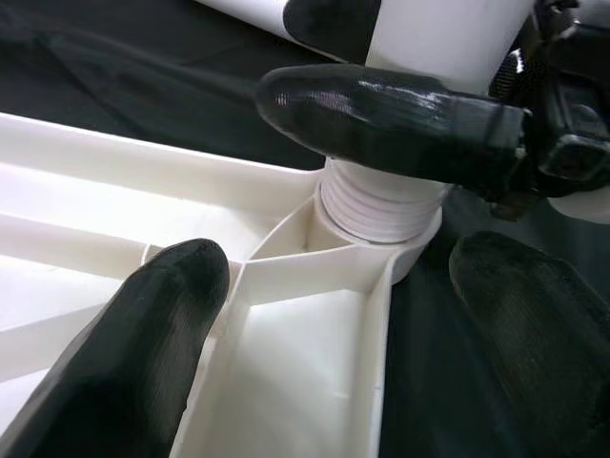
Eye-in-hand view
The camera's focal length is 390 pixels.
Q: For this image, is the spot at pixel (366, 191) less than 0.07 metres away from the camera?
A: no
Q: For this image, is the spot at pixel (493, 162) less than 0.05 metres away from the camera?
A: no
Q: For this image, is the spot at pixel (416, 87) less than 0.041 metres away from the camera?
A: no
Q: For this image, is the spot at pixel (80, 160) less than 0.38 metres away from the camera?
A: yes
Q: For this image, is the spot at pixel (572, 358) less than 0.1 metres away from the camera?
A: yes
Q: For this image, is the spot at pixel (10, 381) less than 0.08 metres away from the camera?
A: no
